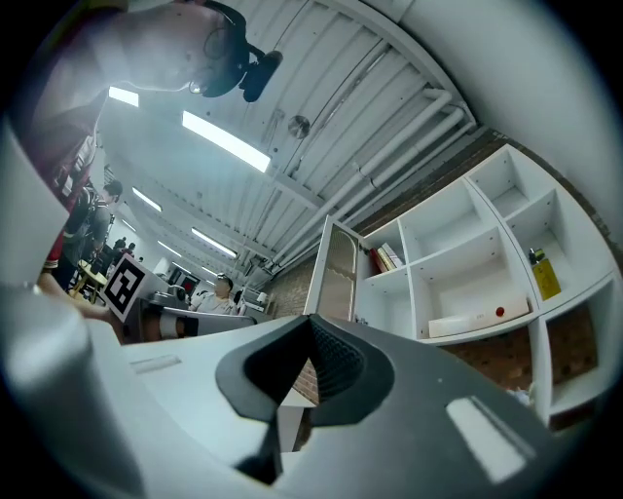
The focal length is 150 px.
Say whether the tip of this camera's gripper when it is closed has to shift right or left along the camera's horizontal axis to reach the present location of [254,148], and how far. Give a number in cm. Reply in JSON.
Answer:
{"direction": "left", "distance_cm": 56.7}

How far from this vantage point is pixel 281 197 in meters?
2.197

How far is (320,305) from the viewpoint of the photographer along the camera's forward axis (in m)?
0.598

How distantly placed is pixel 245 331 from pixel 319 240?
2082mm

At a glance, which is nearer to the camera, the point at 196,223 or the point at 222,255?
the point at 196,223

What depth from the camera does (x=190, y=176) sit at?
7.008ft

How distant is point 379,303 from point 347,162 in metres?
1.522

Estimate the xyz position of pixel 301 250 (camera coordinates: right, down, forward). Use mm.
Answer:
(-181, 93, 2475)

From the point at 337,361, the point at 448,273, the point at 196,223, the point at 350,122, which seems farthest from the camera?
the point at 196,223

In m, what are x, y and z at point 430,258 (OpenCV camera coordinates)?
(0.503, 0.057, 0.523)

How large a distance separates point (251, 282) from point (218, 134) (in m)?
4.049

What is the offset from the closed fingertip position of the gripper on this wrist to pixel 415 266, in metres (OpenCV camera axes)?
(0.474, 0.043, 0.476)

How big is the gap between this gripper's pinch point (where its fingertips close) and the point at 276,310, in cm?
292.1

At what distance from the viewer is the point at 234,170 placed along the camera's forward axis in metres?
1.931

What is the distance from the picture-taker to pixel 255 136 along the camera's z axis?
1.491 m

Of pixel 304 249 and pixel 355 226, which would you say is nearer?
pixel 355 226

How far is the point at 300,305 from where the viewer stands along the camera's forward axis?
79.52 inches

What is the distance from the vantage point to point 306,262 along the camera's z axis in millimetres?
2661

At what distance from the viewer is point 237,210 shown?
2.624 meters

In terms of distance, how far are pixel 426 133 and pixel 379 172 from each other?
1.816 ft

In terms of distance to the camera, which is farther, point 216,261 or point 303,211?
point 216,261

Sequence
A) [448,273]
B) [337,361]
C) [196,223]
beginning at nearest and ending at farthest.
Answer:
[337,361] < [448,273] < [196,223]

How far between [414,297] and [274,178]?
1791mm

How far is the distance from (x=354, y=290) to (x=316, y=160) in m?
1.561

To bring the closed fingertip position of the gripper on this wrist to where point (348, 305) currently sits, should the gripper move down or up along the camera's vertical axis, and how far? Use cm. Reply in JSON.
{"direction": "down", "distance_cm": 23.7}

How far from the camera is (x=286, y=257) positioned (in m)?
2.781

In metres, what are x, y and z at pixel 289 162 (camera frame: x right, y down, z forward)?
(-0.283, -1.052, 1.707)
